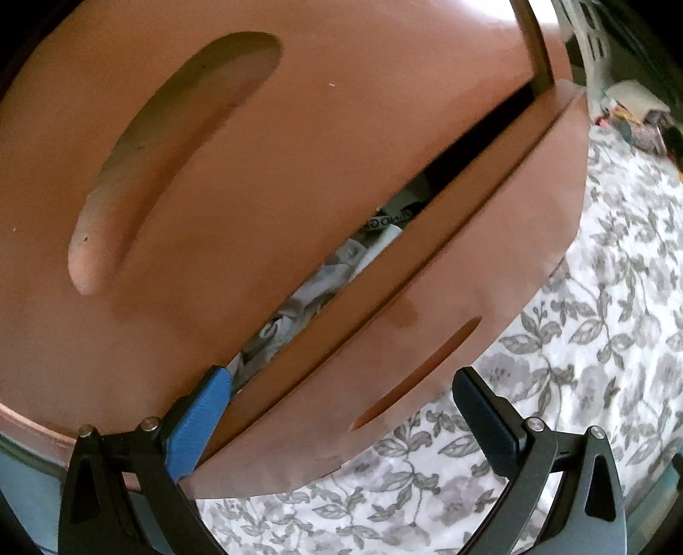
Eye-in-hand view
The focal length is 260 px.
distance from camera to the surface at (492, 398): 8 centimeters.
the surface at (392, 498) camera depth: 21 centimeters.
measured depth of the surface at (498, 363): 22 centimeters.
